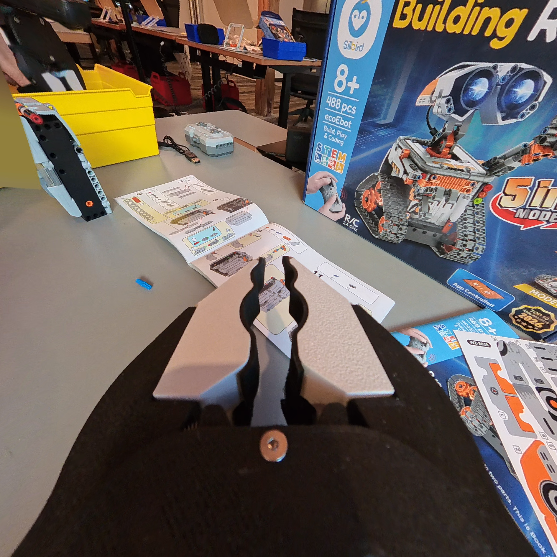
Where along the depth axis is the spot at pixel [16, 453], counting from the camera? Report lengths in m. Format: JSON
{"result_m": 0.139}

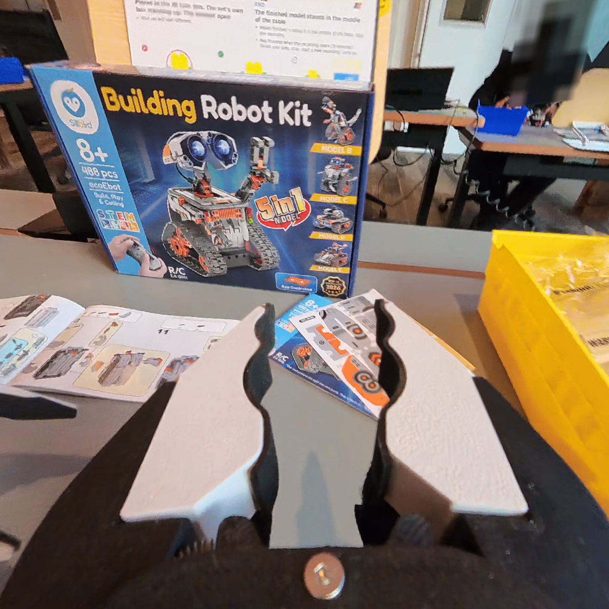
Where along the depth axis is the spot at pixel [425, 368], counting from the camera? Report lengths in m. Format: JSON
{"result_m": 0.093}

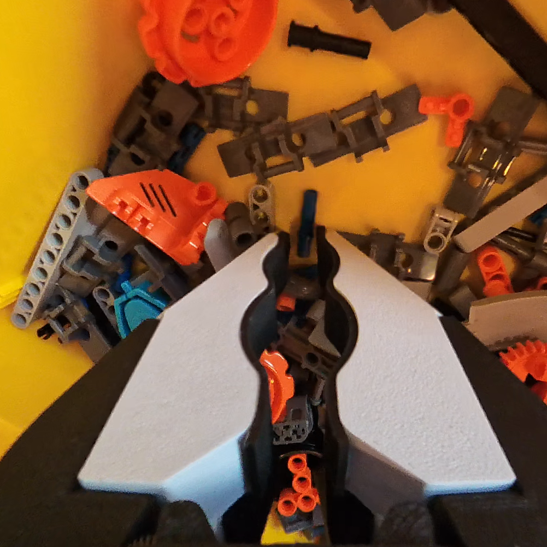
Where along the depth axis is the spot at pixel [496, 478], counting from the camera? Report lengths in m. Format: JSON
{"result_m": 0.062}

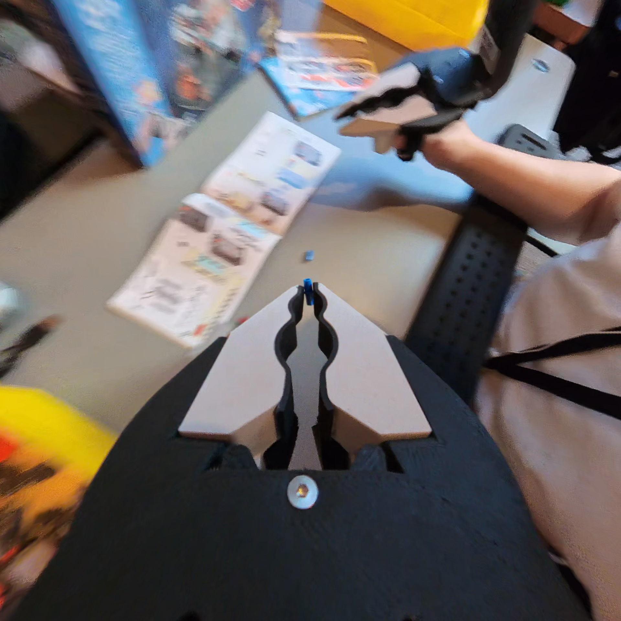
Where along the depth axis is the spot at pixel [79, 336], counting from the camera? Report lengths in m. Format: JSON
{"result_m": 0.291}

